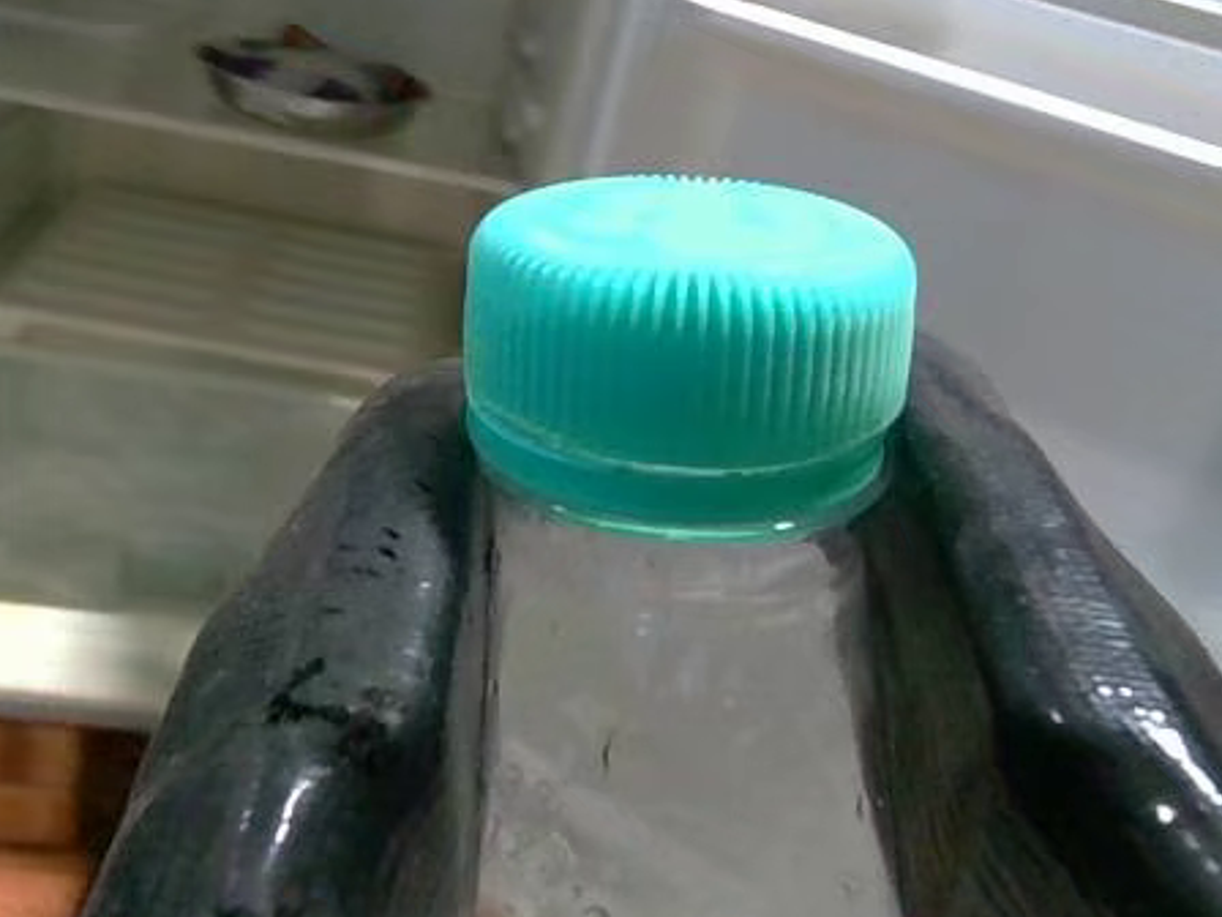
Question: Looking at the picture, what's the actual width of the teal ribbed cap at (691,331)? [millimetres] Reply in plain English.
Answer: The real-world width of the teal ribbed cap at (691,331) is close to 30 mm.

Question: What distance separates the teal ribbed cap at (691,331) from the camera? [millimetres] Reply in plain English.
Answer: Along the camera's viewing axis, the teal ribbed cap at (691,331) is 65 mm out.

